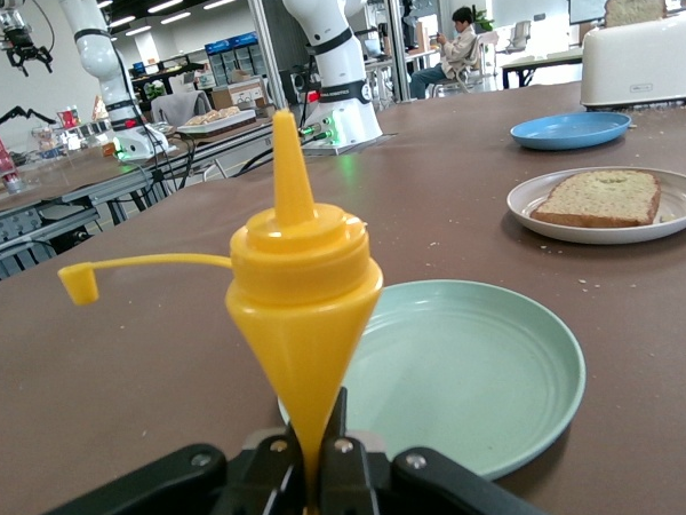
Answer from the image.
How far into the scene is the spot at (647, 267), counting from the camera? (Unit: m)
Around 0.382 m.

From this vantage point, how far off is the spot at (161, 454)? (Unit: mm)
Depth: 300 mm.

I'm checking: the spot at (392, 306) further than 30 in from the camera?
no

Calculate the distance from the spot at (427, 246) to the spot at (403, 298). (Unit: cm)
About 14.3 cm, straight-line.

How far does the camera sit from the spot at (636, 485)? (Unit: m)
About 0.216 m.

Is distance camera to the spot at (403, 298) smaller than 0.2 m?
no

